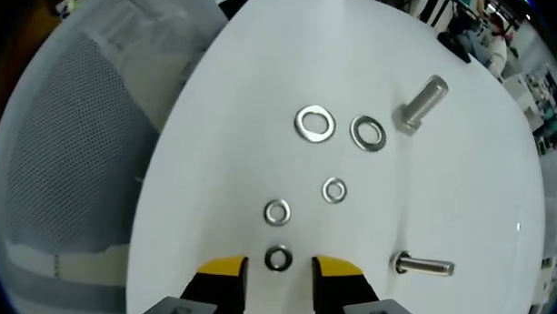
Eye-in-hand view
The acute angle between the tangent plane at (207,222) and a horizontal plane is 0°.
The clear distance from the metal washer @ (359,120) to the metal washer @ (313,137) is 13 mm.
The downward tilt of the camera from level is 68°.
